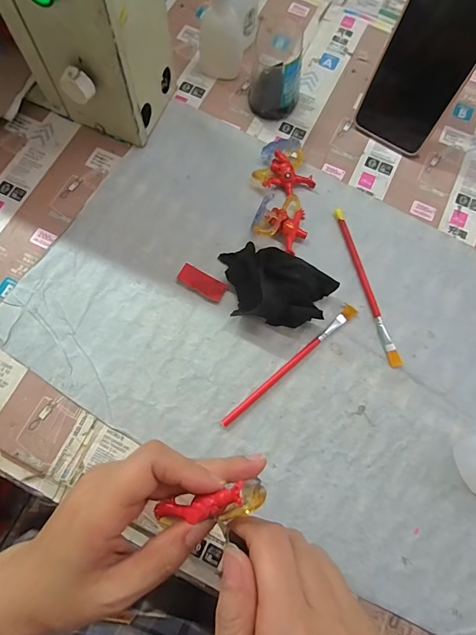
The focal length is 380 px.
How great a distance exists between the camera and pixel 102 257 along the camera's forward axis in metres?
0.352

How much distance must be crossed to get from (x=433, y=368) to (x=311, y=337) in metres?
0.108

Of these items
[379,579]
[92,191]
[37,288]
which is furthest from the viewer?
[92,191]

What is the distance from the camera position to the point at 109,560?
7.21 inches

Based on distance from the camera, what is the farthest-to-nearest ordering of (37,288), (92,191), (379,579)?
1. (92,191)
2. (37,288)
3. (379,579)

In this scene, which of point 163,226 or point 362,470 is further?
point 163,226

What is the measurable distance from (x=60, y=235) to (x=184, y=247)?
116 millimetres

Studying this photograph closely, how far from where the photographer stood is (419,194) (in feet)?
1.248

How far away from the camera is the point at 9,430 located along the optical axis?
0.304 meters

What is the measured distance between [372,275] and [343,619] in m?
0.264

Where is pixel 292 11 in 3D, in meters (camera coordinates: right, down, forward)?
(0.064, -0.357, 0.447)

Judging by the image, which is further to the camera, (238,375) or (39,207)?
(39,207)

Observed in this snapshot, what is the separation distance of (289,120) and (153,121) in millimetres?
142

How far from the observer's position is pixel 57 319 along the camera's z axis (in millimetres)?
332

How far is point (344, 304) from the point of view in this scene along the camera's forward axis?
0.339m

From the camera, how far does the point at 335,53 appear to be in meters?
0.433

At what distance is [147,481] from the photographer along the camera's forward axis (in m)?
0.181

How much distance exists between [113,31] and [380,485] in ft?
1.297

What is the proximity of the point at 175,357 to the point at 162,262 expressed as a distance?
0.290 ft

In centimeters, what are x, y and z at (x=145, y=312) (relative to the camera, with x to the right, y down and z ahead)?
(-8.1, -0.5, 33.6)

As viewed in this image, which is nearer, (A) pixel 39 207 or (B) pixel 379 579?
(B) pixel 379 579

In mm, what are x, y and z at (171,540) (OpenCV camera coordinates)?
(-32, 106, 181)

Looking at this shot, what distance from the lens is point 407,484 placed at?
11.83 inches
